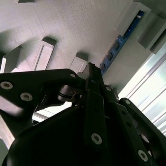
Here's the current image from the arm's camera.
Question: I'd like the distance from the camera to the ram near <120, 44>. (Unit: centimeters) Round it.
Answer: roughly 16 centimeters

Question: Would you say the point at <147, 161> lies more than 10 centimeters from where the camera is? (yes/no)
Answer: no

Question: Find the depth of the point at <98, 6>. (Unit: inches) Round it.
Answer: roughly 6 inches

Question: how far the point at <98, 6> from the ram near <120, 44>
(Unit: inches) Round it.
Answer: roughly 2 inches

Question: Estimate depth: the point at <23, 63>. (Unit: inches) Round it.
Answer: roughly 8 inches

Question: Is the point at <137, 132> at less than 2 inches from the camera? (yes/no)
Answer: no

